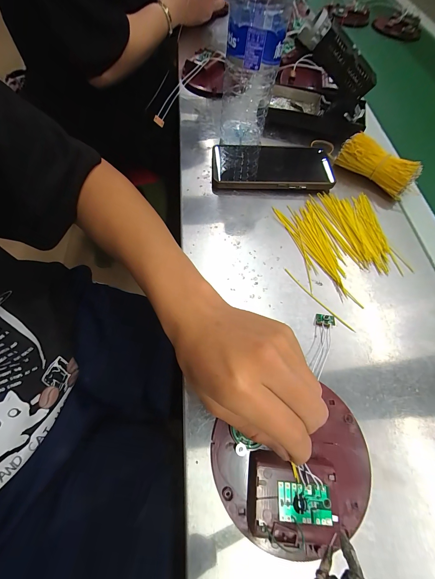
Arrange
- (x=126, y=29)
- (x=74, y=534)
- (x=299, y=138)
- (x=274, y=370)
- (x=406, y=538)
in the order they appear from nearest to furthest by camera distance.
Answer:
(x=274, y=370) < (x=406, y=538) < (x=74, y=534) < (x=299, y=138) < (x=126, y=29)

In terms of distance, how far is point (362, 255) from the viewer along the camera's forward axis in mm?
287

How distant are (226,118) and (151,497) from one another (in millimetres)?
514

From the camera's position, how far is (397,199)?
0.329m

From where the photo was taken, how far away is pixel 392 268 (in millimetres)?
284

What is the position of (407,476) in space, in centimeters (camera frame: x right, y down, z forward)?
(15.1, 14.9, 19.5)

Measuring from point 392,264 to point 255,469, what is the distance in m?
0.261

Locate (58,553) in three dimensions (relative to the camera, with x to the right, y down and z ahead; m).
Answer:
(-0.155, 0.258, 0.239)

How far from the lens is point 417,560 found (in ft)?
0.570

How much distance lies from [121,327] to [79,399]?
4.08 inches

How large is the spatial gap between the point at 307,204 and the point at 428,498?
30.4 cm

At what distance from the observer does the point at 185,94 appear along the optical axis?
45.7 centimetres

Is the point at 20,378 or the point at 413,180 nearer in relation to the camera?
the point at 20,378

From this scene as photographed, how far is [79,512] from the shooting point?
258 millimetres

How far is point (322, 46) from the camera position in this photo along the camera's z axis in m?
0.307

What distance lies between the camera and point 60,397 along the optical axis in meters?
0.276

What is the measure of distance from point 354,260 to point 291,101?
0.991ft

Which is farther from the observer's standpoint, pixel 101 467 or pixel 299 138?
pixel 299 138

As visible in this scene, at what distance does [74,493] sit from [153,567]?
0.358ft

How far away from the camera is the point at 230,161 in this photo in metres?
0.389

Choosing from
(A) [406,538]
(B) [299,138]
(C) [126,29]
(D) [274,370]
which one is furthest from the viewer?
(C) [126,29]

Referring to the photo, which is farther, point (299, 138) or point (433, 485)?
point (299, 138)

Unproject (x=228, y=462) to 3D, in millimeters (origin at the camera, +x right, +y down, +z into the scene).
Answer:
(8, 134, 190)
